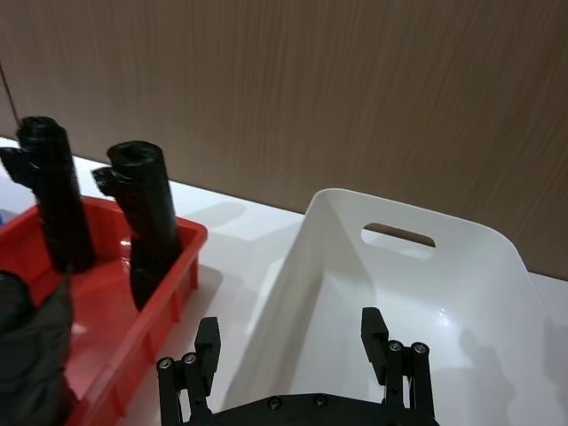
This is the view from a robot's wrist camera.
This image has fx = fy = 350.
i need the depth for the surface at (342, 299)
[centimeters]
39.7 centimeters

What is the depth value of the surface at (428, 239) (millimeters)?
496 millimeters

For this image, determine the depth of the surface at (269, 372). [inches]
12.2 inches

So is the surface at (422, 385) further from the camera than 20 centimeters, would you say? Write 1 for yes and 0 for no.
0

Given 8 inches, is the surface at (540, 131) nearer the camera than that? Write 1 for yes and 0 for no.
0

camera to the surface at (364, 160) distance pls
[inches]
18.4 inches

